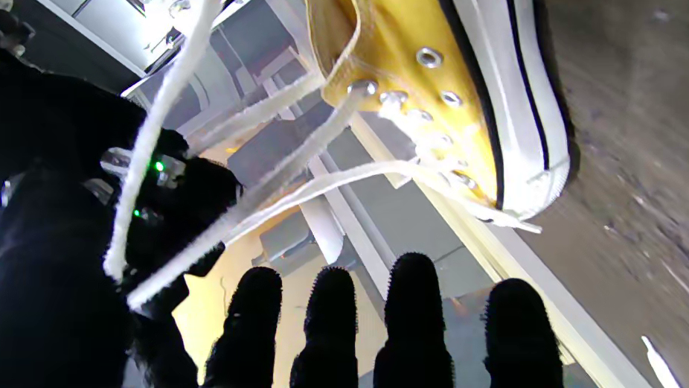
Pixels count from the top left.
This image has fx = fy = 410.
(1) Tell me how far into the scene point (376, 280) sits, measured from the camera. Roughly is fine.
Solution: Measured from the camera, point (376, 280) is 0.53 m away.
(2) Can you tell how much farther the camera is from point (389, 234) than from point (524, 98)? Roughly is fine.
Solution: The camera's distance to point (389, 234) is greater than its distance to point (524, 98) by 0.41 m.
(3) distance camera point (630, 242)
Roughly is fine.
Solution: The distance between the lens and point (630, 242) is 0.20 m.
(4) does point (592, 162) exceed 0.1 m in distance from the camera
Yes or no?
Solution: Yes
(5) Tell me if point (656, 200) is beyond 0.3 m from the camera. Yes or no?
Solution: No
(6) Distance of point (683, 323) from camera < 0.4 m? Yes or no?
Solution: Yes
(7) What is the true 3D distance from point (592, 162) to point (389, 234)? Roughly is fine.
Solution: distance from point (592, 162) to point (389, 234) is roughly 0.39 m
